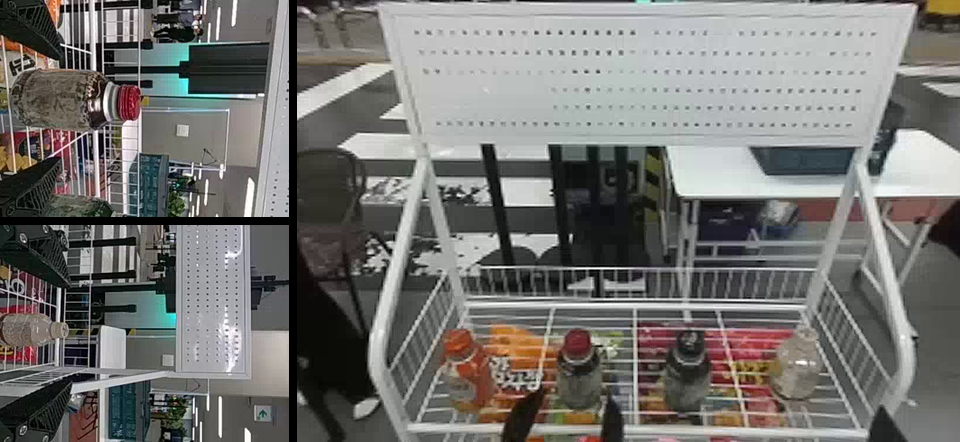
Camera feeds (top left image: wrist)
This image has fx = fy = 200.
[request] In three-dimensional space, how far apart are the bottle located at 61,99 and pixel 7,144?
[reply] I get 30.5 centimetres.
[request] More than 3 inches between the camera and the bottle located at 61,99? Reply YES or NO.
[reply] YES
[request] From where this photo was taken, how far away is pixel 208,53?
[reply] I'd say 127.5 centimetres.
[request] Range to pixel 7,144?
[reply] 39.5 centimetres from the camera.
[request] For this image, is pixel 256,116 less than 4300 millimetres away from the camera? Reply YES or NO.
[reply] YES
